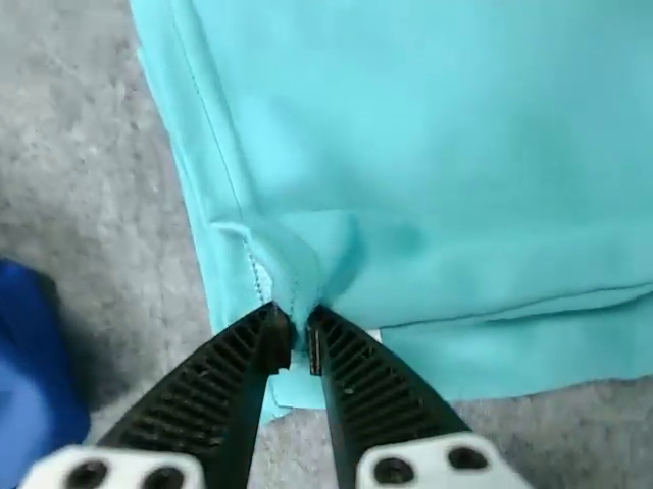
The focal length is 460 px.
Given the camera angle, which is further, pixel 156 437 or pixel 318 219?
pixel 318 219

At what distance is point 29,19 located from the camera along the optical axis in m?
0.163

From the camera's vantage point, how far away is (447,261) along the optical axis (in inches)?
5.64

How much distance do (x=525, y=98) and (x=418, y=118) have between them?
0.034 metres

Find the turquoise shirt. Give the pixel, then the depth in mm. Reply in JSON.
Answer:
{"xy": [429, 153], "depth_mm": 148}

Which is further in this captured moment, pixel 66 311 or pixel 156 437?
pixel 66 311

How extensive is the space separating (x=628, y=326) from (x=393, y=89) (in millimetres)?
105

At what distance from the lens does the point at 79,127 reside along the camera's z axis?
0.166 metres

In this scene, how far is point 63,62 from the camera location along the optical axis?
16.4 centimetres

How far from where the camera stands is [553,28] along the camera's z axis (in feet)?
0.485

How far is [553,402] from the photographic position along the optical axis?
0.160 metres

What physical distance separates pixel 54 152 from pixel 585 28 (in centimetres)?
18.4

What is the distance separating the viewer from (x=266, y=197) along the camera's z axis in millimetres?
151

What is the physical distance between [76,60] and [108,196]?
0.048 metres

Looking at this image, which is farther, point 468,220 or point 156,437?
point 468,220

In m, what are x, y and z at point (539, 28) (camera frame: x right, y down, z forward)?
(0.071, -0.067, 0.148)

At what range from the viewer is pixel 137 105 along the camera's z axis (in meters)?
0.163

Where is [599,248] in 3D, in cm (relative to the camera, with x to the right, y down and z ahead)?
(8.8, 0.3, 14.3)
